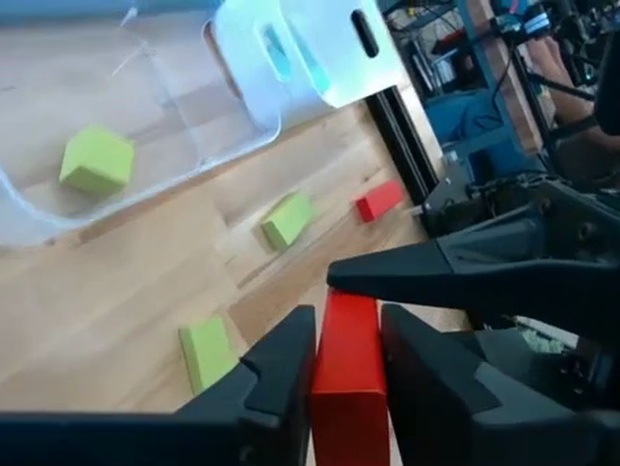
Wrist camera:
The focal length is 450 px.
Advance the TCP 12 inches along its approach direction: would it remain short of the yellow-green block @ (96, 156)?
No.
In this camera frame, is the yellow-green block @ (96, 156) above or below where the gripper is pointing, i.e. should it move up or down?
Up.
What distance is the long red block @ (348, 391) from the camera at in inches? Round it.
3 inches.
gripper to the yellow-green block @ (96, 156): go left or go right?
Left.
